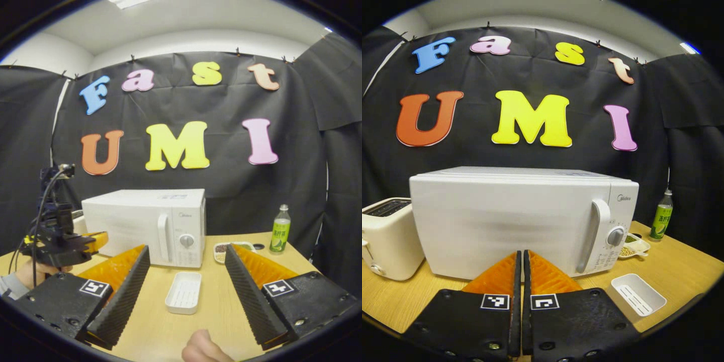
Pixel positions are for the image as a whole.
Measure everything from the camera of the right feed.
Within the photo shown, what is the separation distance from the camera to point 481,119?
22.71 inches

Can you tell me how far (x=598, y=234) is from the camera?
0.750 ft

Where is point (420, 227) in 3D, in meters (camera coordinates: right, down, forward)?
(-0.196, 0.086, 0.195)

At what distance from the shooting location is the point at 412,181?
183mm

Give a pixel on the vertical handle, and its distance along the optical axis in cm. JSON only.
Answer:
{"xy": [596, 236], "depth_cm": 22.8}

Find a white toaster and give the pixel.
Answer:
(381,239)

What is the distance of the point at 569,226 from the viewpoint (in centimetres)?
24.4

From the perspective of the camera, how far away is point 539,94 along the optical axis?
642 mm

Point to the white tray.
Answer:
(638, 296)

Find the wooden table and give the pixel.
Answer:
(682, 271)

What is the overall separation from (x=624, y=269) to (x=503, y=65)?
100.0 centimetres

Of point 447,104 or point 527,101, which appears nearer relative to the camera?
point 447,104

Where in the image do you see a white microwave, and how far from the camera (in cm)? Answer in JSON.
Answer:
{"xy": [516, 221], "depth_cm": 22.5}

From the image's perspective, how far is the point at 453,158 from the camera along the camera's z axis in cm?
54.7

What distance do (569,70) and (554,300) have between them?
3.209ft

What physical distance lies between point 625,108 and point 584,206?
2.655ft

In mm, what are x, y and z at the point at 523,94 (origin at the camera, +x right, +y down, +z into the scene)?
(-75, -439, 621)

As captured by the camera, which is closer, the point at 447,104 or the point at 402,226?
the point at 402,226

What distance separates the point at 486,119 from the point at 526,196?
518 millimetres

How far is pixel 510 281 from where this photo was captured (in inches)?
3.78

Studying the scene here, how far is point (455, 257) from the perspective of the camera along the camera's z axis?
21.7cm

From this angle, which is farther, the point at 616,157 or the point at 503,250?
the point at 616,157
